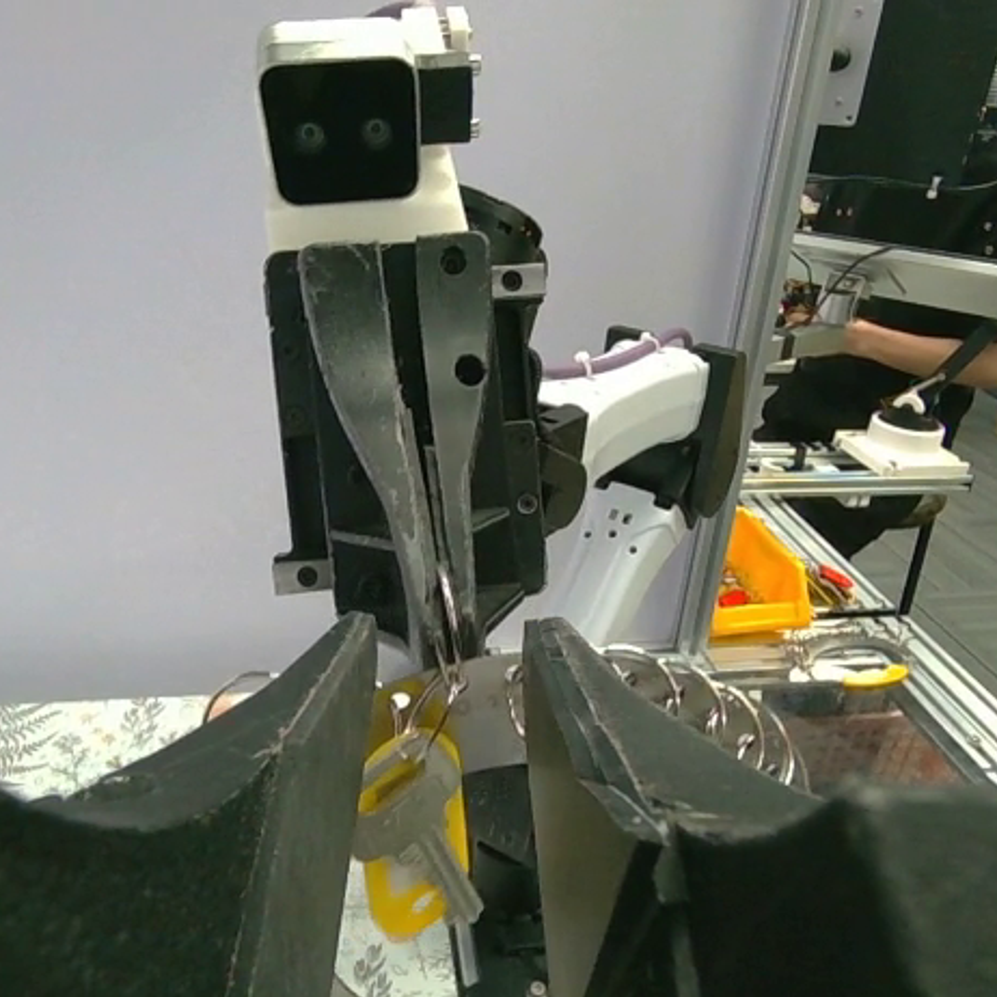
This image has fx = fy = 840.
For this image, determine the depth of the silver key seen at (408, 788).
15.0 centimeters
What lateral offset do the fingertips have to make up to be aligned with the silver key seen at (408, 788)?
left 0.6 centimeters
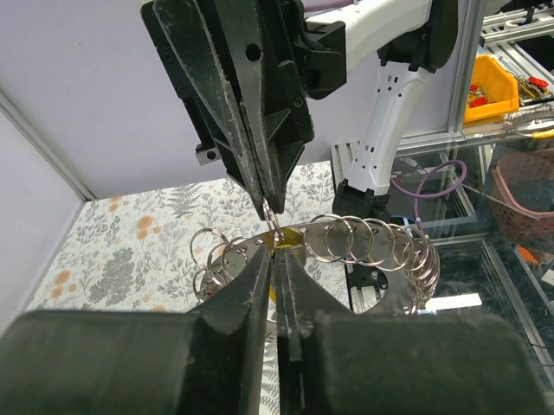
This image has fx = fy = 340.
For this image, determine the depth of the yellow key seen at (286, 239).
15.8 centimeters
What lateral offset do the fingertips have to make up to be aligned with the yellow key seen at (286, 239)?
right 0.7 centimeters
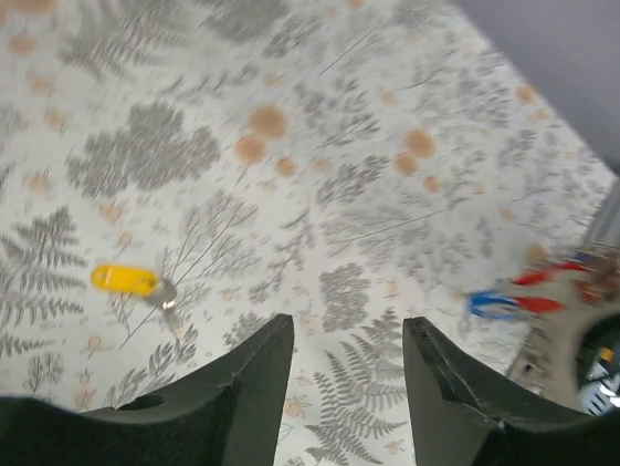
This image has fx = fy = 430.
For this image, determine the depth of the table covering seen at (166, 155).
39.5 centimeters
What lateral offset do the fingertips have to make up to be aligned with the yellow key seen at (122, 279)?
left 18.6 centimeters
